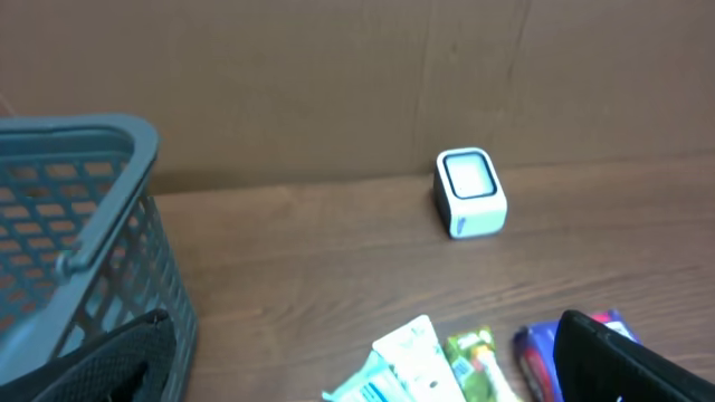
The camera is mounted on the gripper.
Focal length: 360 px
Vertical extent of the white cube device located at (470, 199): 3.5 in
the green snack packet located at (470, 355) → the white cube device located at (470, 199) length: 9.3 in
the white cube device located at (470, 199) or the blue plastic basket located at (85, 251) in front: The blue plastic basket
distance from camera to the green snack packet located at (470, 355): 15.5 in
